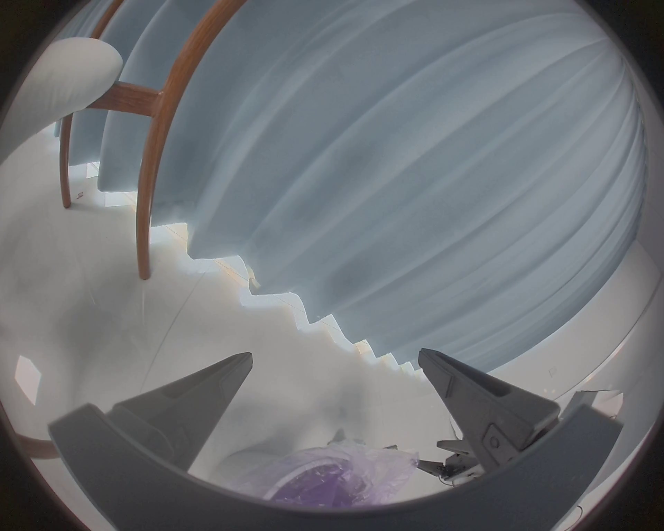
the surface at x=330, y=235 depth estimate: 0.36 meters.
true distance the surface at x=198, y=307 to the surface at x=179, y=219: 0.24 meters.
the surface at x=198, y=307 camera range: 0.37 meters.
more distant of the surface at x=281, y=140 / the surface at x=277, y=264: The surface at x=277, y=264.
